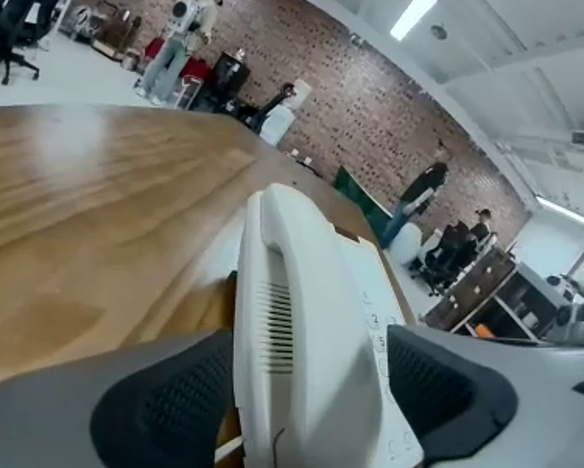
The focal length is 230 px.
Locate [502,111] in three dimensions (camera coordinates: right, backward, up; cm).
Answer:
(292.3, -225.0, 164.8)

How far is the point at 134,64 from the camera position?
9.567 ft

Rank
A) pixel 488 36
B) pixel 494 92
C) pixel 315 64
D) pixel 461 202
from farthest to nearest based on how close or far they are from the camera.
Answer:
pixel 461 202 > pixel 315 64 > pixel 494 92 > pixel 488 36

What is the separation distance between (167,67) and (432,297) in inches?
188.49

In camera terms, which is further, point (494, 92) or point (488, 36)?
point (494, 92)

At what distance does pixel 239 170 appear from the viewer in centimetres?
42.1

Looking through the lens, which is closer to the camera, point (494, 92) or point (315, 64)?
point (494, 92)

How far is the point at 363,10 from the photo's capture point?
2.29 metres

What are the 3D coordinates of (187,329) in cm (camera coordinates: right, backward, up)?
(-7.0, -15.0, -6.5)

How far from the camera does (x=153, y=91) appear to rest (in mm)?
2389

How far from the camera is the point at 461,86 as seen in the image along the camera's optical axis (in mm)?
2465

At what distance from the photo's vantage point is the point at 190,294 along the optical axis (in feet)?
0.56

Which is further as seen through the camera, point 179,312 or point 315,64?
point 315,64

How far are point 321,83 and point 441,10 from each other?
1887mm

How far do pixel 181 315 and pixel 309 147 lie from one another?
358.9 centimetres

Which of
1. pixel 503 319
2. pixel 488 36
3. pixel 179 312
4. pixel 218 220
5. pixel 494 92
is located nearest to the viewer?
pixel 179 312

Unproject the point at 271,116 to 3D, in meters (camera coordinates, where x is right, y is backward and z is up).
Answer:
(-0.290, -2.872, 1.551)

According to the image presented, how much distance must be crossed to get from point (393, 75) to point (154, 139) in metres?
3.77

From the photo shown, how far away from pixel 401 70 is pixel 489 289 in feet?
10.58

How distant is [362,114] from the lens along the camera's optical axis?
314.3 centimetres

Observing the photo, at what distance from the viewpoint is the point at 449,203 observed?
139.41 inches

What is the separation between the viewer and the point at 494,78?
177.9 centimetres

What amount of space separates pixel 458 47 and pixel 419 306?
3321 millimetres
